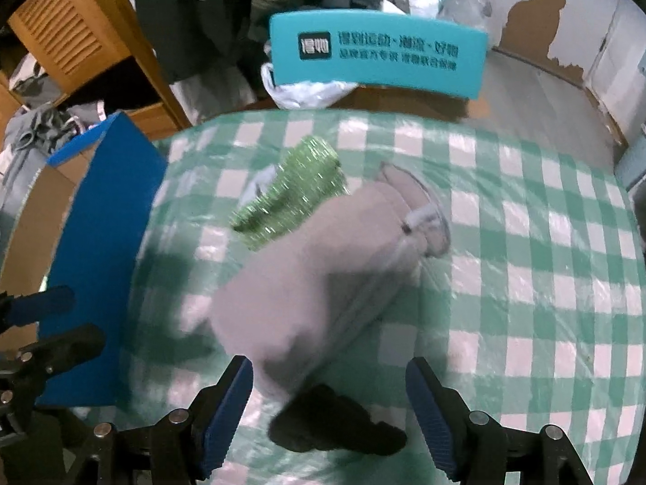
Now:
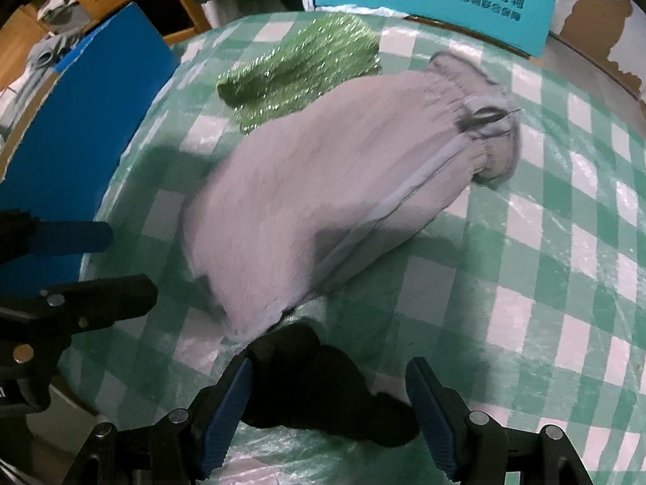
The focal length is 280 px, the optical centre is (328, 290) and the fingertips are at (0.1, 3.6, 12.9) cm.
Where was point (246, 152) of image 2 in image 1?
[258, 268]
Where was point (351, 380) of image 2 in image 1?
[358, 414]
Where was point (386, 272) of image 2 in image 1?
[367, 338]
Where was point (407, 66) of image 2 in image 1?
[362, 161]
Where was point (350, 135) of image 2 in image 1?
[331, 251]
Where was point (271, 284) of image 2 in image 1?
[291, 361]
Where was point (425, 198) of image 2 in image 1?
[387, 287]
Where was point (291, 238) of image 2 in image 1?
[301, 328]
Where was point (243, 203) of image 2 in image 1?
[262, 307]
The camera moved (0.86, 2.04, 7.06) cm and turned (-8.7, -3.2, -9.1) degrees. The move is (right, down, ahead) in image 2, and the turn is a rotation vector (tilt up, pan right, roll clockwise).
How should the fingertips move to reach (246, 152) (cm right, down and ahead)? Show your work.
In image 1: (258, 268)
Lens distortion: too large to triangulate
Depth by eye ≈ 13.6 cm
Right of the camera ≈ -4.5 cm
Down from the camera ≈ -7.6 cm
From the fingertips = (right, down, depth) - fingertips = (-4.5, -7.6, 13.6) - (0.1, 3.6, 12.9) = (-4.6, -11.2, 0.7) cm
Is that point where the fingertips would close? no
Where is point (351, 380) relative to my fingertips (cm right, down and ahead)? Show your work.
In image 1: (358, 414)
Lens distortion: too large to triangulate
Depth by eye ≈ 11.9 cm
Right of the camera = (x - centre x) · depth / focal length = (351 - 328) · 11.9 / 280 = 1.0 cm
Down from the camera = (y - centre y) · depth / focal length = (380 - 290) · 11.9 / 280 = 3.8 cm
From the fingertips = (right, down, depth) - fingertips = (1.0, 3.8, 11.9) - (0.1, 3.6, 12.9) = (0.9, 0.2, -1.0) cm
Is that point where the fingertips would close? yes
